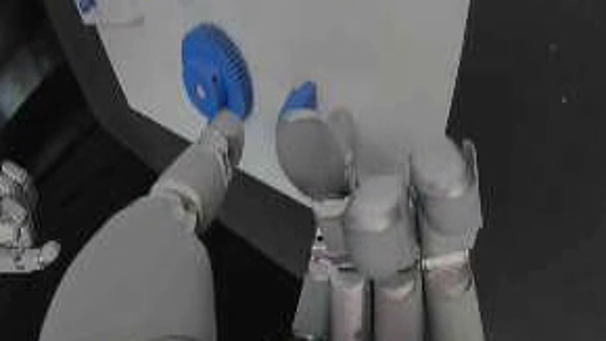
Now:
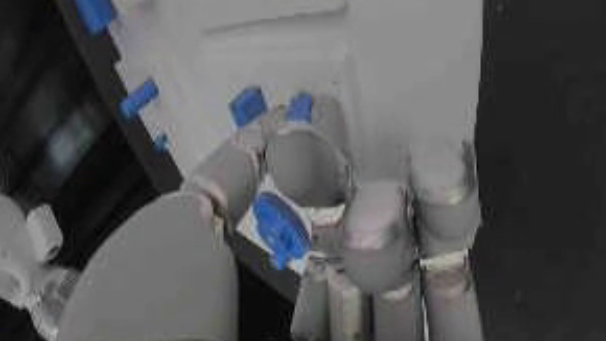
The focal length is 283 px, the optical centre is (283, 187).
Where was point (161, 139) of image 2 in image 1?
[87, 3]
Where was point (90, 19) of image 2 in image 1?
out of view
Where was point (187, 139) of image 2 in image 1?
out of view
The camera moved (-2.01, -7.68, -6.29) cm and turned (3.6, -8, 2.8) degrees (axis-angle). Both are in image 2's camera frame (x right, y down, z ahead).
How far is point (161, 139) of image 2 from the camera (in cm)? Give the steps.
Match in image 1: (87, 3)
Lens distortion: too large to triangulate
Depth by eye ≈ 31.4 cm
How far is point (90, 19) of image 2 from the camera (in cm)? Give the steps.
Match in image 1: out of view, so can't triangulate
Depth by eye ≈ 23.1 cm
